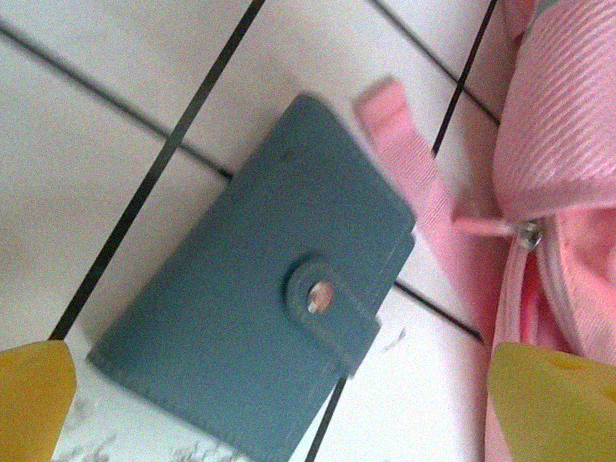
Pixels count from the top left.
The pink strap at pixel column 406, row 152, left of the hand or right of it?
Relative to the end effector, the pink strap at pixel column 406, row 152 falls on the right.
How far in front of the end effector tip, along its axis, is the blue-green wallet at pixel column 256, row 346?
Ignoring sideways offset, the blue-green wallet at pixel column 256, row 346 is ahead of the fingertips along the tool axis by 1.1 inches.
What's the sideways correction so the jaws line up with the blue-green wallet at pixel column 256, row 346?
I need to move sideways to line up with the blue-green wallet at pixel column 256, row 346, and the move is 0.3 inches left.
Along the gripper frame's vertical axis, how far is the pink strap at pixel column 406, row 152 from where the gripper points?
In the gripper's frame, the pink strap at pixel column 406, row 152 sits relative to its pointing line, up or down, at 0.5 inches up.
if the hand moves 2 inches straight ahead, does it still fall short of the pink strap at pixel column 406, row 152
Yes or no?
yes
